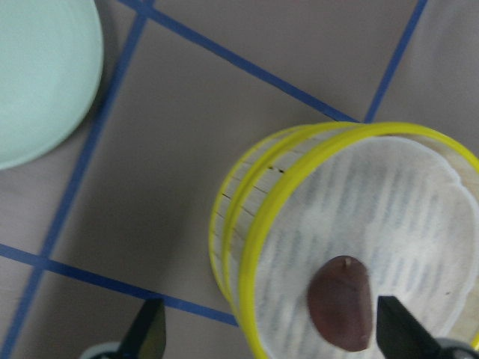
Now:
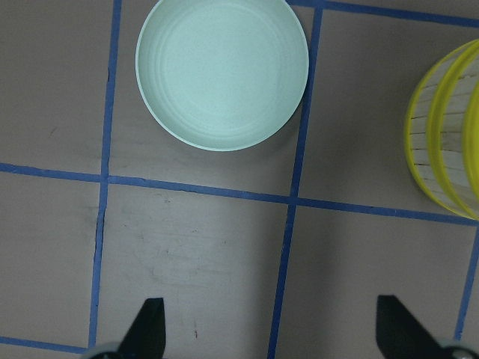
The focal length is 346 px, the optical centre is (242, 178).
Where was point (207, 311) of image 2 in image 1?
out of view
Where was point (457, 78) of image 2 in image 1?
[268, 166]
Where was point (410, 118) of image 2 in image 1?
[222, 193]
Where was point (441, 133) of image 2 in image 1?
[233, 230]
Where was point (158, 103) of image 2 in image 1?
out of view
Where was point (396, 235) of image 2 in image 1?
[169, 334]
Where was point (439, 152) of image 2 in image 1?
[227, 252]
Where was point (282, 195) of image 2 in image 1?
[20, 251]
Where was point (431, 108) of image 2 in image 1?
[236, 191]
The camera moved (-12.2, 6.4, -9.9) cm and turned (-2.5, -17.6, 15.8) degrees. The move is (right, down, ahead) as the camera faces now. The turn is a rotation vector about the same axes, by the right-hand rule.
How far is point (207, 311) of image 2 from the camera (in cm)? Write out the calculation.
Match in image 1: out of view, so can't triangulate
Depth ≈ 46.0 cm
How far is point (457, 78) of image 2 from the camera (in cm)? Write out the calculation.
Match in image 1: (268, 166)
Lens distortion: small
Corrected for the turn = (268, 166) rotated by (2.5, 17.6, -15.8) degrees = (373, 127)
Parallax in x = 373 - 457 = -84 px
Pixels from centre = 373 - 242 = 131 px
Depth = (focal length · move right - pixels from centre · move ahead) / parallax = (346 · (-12.2) - 131 · (-9.9)) / (-84) = (-4221.2 - (-1296.9)) / (-84) = -2924.3 / (-84) = 34.8 cm
